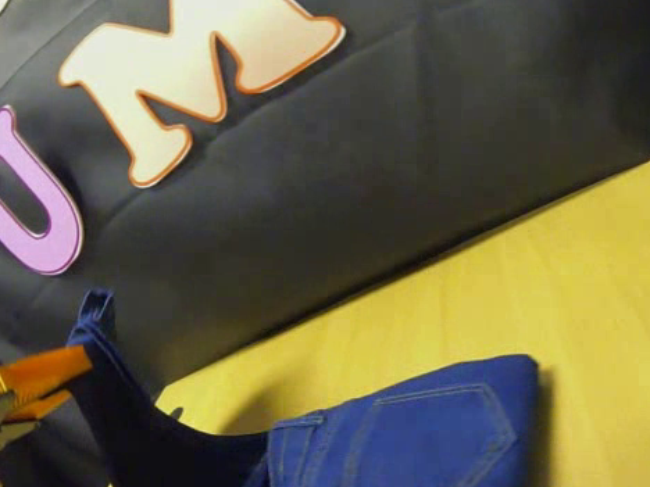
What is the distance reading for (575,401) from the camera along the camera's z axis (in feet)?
0.92

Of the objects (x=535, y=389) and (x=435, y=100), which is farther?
(x=435, y=100)

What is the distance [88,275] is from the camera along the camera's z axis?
74.9 cm

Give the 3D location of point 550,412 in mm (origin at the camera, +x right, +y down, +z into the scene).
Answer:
(171, 145, 288)

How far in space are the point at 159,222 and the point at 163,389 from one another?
46.8 cm

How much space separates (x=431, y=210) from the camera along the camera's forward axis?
0.61 metres

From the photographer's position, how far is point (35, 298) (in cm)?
79.4

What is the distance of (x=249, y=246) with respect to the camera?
68.6 cm

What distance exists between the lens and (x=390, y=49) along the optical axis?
0.54 metres

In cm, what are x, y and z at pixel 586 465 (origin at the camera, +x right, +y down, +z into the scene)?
(17.1, 16.5, 22.6)

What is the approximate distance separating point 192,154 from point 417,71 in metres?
0.34

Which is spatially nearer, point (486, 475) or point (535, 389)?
point (486, 475)

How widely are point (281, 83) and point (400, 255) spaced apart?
33.0 cm

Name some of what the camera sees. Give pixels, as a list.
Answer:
- leg (139, 433)

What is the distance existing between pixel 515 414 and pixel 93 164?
0.70 metres

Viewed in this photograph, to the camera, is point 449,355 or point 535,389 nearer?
point 535,389

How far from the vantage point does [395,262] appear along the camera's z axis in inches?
25.94

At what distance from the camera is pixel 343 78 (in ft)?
1.84
